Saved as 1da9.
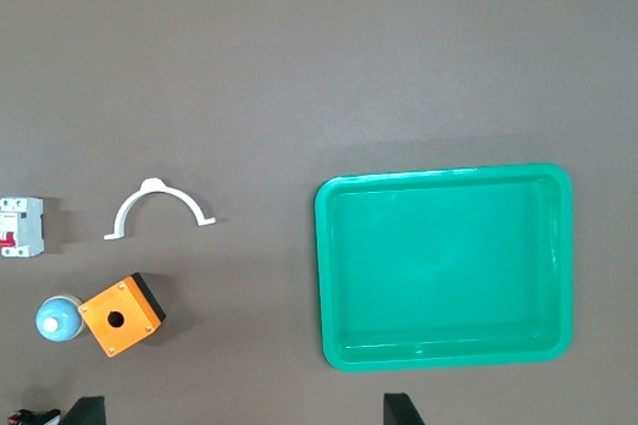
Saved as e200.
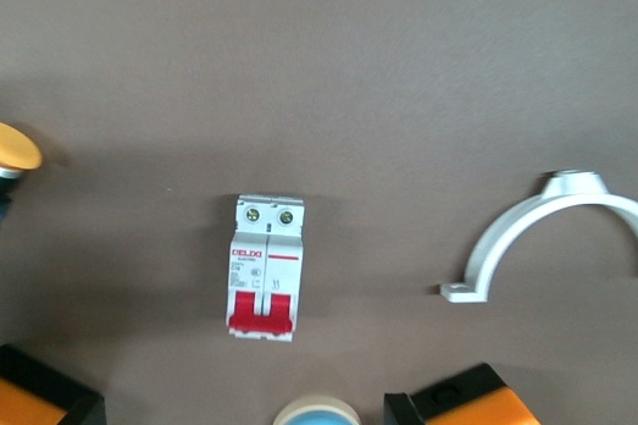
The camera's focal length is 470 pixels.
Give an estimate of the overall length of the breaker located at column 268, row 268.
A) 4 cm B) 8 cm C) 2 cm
B
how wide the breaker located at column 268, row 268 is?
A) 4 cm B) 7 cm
A
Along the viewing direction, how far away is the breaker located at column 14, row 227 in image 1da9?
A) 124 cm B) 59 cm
B
